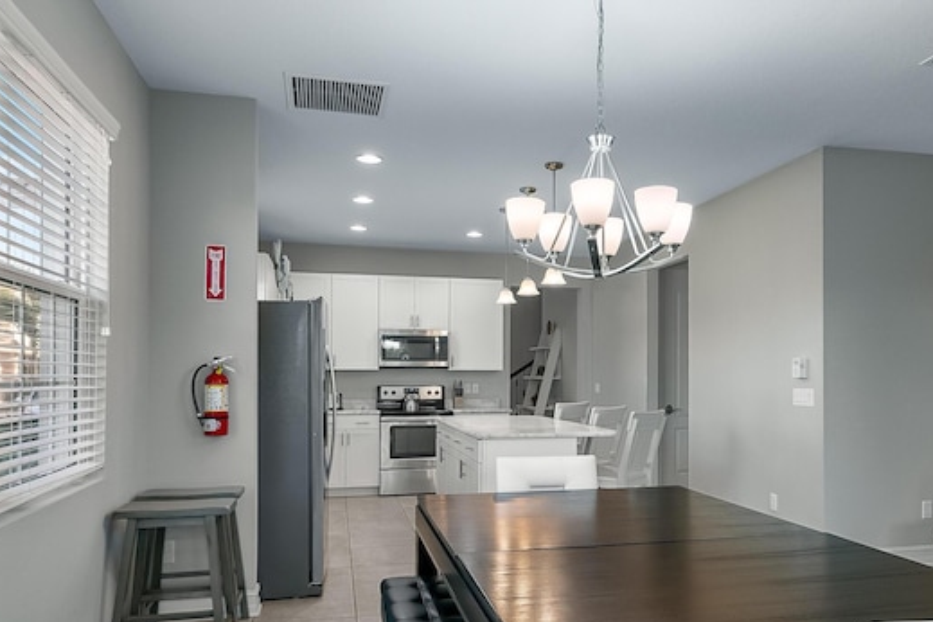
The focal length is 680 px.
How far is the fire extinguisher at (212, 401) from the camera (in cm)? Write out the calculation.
Opposite edges: (215, 356), (214, 436)
Actual size: about 38.7 cm
Apparent size = sqrt((215 - 214)^2 + (436 - 356)^2) = 80 px
Depth = focal length * actual size / apparent size = 680 * 38.7 / 80 = 329.0 cm
